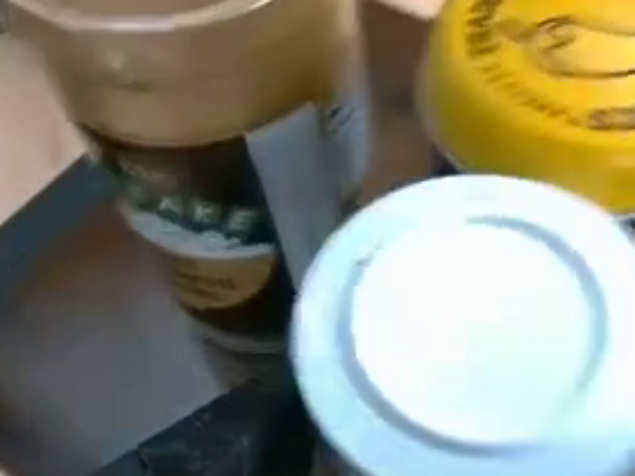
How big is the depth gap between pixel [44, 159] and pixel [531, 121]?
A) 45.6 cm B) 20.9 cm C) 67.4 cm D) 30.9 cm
D

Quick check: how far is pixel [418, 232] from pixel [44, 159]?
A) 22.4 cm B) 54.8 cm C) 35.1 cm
C

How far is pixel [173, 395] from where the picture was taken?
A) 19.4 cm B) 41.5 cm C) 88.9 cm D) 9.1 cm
A

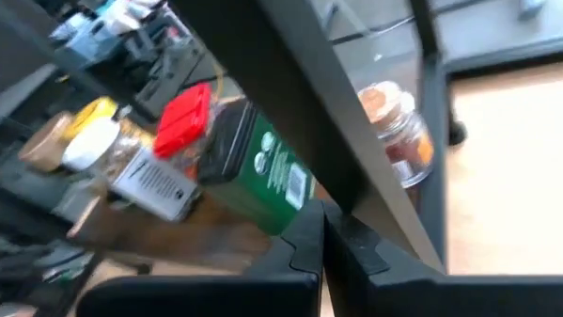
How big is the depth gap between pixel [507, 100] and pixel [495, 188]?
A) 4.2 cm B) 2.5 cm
A

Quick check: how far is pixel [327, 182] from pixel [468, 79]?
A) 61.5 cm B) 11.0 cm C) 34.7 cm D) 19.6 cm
C

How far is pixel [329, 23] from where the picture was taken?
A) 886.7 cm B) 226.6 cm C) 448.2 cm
B

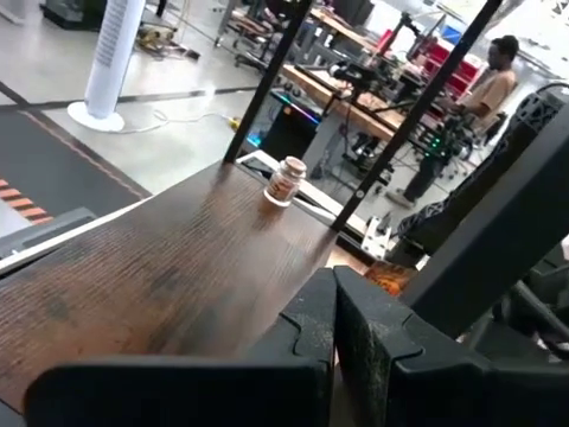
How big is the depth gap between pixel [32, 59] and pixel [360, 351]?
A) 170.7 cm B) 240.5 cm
B

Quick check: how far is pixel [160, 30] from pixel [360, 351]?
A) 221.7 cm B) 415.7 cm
B

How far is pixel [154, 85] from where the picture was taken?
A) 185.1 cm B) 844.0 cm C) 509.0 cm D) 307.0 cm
D

